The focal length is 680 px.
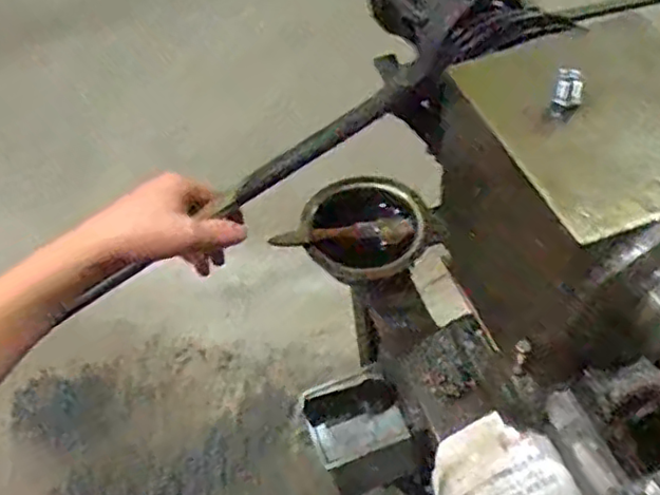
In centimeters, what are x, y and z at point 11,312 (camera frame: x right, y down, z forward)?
(-21.4, 4.4, 46.0)

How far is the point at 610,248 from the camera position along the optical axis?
377 mm

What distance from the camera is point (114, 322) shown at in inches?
58.41

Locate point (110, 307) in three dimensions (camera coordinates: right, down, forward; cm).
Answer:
(-46.3, 12.7, 144.6)

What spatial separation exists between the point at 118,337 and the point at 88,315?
0.10 metres

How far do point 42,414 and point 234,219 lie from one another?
1.07m

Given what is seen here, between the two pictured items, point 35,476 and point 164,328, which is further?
point 164,328

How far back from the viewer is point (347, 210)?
0.72 meters

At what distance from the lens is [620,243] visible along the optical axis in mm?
375

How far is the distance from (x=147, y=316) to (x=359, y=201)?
0.92m

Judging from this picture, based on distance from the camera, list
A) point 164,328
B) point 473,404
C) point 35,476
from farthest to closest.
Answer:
point 164,328 > point 35,476 > point 473,404

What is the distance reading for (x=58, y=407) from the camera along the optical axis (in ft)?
4.70

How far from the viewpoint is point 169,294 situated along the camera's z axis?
150.1 centimetres

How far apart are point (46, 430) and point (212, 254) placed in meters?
1.05

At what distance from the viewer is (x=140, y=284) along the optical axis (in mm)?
1446

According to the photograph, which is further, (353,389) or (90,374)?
(90,374)

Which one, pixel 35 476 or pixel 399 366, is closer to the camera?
pixel 399 366

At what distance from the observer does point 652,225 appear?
0.37 m

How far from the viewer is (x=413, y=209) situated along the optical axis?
72.1cm

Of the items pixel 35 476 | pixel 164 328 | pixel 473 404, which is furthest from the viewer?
pixel 164 328

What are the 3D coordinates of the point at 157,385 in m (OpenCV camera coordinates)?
(-0.382, 0.307, 1.522)

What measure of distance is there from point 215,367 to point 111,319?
247mm

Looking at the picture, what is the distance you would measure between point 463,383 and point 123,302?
0.97m
